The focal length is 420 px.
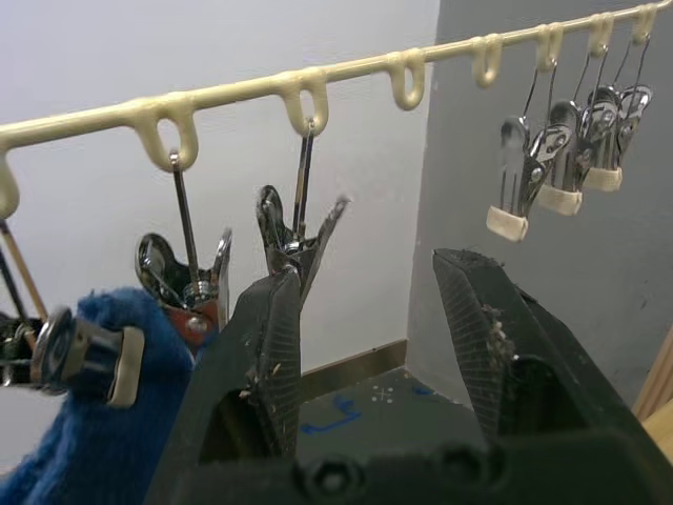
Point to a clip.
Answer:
(298, 237)

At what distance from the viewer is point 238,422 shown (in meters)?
0.067

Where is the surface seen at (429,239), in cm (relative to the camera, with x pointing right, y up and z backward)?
(23.5, 3.3, -105.1)

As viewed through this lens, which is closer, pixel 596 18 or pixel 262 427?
pixel 262 427

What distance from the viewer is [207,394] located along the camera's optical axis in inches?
2.56

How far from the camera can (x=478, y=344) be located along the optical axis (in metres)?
0.075

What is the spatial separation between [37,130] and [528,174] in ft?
0.579

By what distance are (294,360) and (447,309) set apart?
0.038m

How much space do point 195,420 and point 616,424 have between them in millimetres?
61

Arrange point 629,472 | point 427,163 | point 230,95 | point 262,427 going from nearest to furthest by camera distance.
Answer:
point 629,472, point 262,427, point 230,95, point 427,163

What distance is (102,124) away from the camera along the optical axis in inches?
3.95

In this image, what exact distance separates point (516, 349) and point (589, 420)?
0.044 ft

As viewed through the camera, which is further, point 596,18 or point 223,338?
point 596,18

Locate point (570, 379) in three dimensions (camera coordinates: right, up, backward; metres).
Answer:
(0.035, -0.019, -0.062)

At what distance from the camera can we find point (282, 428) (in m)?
0.073

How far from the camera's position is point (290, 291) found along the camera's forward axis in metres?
0.098

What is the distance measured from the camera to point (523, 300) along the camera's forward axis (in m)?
0.076

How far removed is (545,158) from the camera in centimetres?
18.2
